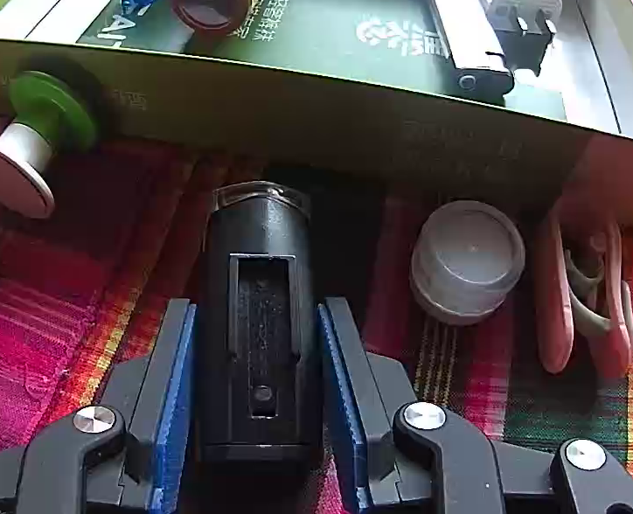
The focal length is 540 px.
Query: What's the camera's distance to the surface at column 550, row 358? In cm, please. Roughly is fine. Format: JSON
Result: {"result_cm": 12}
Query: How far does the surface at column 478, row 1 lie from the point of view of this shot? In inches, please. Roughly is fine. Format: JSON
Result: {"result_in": 8}
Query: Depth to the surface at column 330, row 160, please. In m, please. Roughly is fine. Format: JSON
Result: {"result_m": 0.15}
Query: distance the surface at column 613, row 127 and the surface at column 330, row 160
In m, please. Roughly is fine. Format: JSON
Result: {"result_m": 0.11}
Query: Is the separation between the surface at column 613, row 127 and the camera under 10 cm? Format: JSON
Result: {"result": false}
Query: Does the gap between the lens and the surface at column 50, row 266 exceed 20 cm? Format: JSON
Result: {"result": false}
